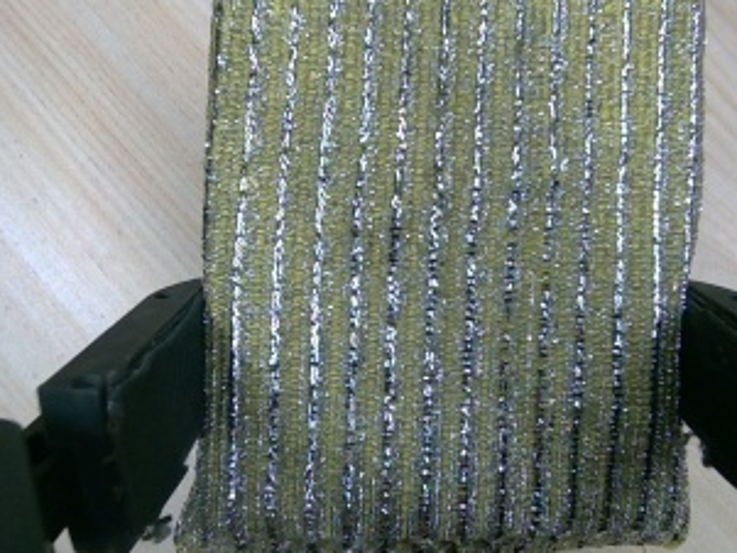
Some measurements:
Of point (706, 238) and point (588, 155), which sits deeper in the scene?
Answer: point (706, 238)
Of point (285, 174) and point (57, 128), which sits deeper in the scene?
Answer: point (57, 128)
Of point (194, 126) and point (211, 422), which sits deeper in the scene?
Answer: point (194, 126)
More than 30 mm between the camera and the yellow-green scouring sponge at (446, 260)? True or false?
Answer: true
